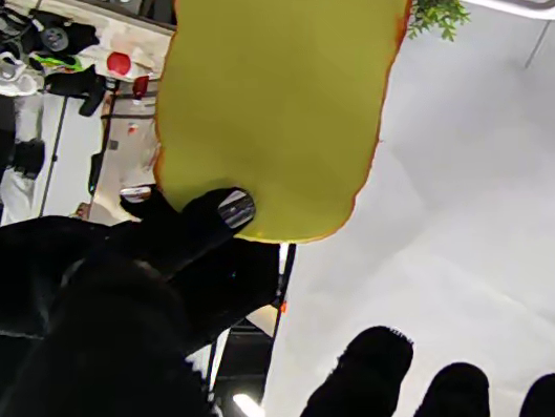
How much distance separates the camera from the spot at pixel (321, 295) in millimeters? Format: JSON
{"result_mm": 1098}
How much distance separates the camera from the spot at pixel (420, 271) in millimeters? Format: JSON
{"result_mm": 933}
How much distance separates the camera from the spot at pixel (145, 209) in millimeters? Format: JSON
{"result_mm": 293}
